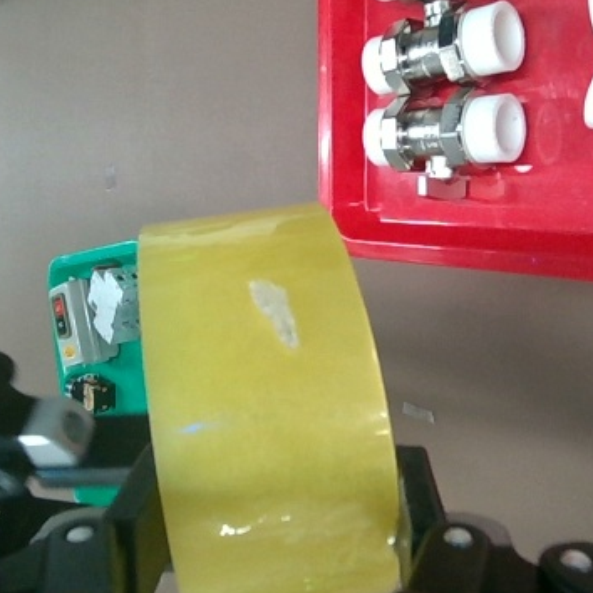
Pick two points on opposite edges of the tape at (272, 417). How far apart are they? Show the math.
Real span ≈ 4.7 cm
Opposite edges: (153, 437), (387, 401)
Span in pixels = √((387 - 153)² + (437 - 401)²) = 237 px
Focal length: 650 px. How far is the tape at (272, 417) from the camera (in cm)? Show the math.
Distance from the camera = focal length × real span / span in pixels = 650 × 4.7 / 237 = 12.9 cm
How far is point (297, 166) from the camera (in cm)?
55.0
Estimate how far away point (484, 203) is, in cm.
42.6
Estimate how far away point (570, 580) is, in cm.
10.1
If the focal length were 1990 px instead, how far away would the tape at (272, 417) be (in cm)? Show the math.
Distance from the camera = focal length × real span / span in pixels = 1990 × 4.7 / 237 = 39.5 cm
